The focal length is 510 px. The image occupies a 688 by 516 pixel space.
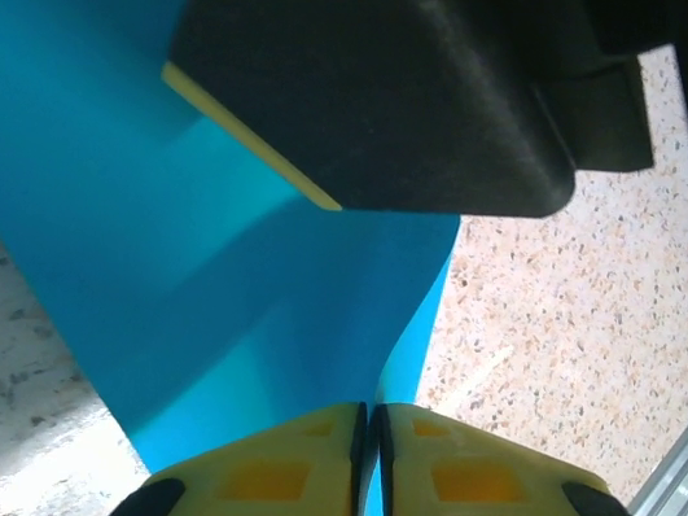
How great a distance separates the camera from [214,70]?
0.060 m

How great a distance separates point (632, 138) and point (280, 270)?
8.5 cm

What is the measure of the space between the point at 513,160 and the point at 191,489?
56mm

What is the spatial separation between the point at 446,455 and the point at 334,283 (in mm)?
71

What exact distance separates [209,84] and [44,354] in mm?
69

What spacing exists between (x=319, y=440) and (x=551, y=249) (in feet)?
0.422

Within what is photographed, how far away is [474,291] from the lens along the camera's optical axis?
0.518ft

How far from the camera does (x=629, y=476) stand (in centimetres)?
23.8

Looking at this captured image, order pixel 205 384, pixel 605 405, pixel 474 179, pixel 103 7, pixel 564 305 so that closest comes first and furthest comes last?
pixel 474 179, pixel 103 7, pixel 205 384, pixel 564 305, pixel 605 405

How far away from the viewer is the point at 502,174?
6.5 cm

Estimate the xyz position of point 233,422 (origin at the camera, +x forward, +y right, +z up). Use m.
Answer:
(0.127, -0.027, -0.040)

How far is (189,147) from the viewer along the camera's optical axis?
0.350 ft

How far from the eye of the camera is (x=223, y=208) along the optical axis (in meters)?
0.114

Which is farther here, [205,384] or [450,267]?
[450,267]

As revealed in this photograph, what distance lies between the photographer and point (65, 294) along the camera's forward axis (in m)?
0.099

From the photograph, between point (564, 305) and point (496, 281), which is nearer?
point (496, 281)

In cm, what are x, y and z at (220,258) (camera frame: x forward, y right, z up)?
(11.7, -2.8, 0.0)

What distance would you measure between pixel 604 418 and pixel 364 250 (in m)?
0.151

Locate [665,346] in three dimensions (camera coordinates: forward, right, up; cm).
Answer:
(23.1, 15.2, -4.2)

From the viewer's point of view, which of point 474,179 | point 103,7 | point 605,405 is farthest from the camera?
point 605,405

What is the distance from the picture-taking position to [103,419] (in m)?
0.109

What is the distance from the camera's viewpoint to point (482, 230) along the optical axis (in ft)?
0.506

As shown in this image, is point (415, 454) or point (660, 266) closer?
point (415, 454)
